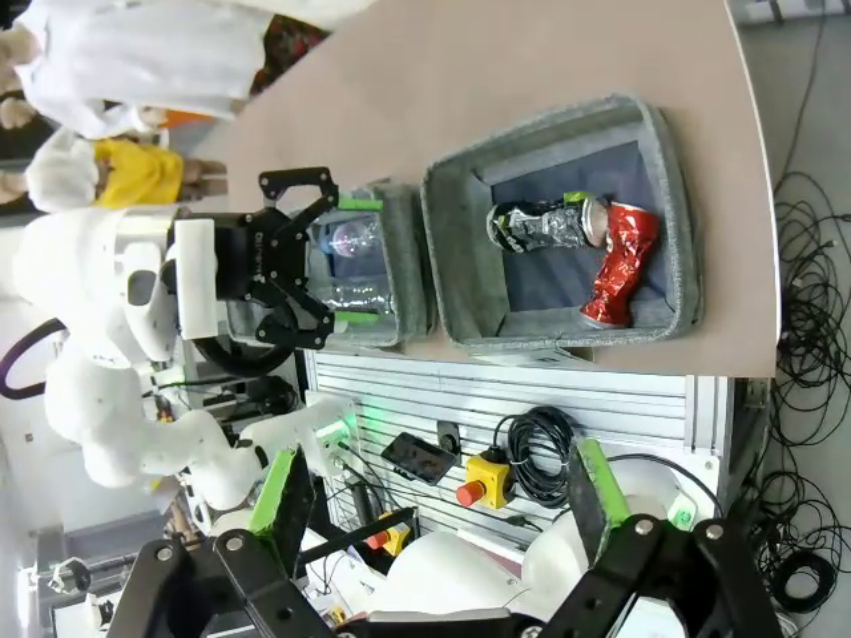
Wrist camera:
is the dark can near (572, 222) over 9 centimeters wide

No

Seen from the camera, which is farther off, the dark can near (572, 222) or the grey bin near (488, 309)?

grey bin

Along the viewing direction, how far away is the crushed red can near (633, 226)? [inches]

16.3

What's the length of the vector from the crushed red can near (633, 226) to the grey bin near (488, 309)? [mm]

231

